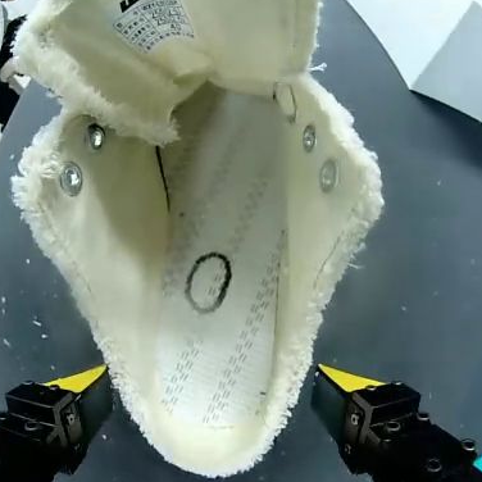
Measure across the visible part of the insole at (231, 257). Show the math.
Physical size ≈ 6.0 cm
Edge pixels: (168, 255), (278, 260)
Apparent size = √((278 − 168)² + (260 − 255)²) = 110 px
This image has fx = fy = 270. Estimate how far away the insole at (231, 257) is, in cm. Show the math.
Depth = focal length × physical size ÷ apparent size = 270 × 6.0 ÷ 110 = 14.7 cm
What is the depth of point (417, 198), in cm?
15.7
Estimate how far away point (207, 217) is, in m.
0.149
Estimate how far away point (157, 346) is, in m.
0.138
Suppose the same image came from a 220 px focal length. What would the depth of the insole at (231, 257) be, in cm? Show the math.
Depth = focal length × physical size ÷ apparent size = 220 × 6.0 ÷ 110 = 12.0 cm
